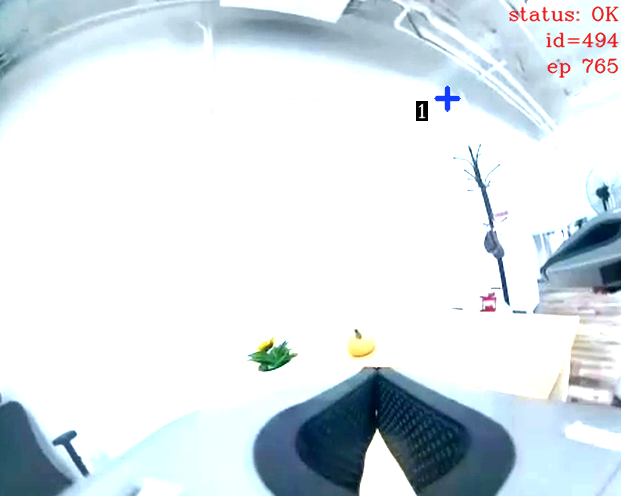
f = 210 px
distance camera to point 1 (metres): 1.69
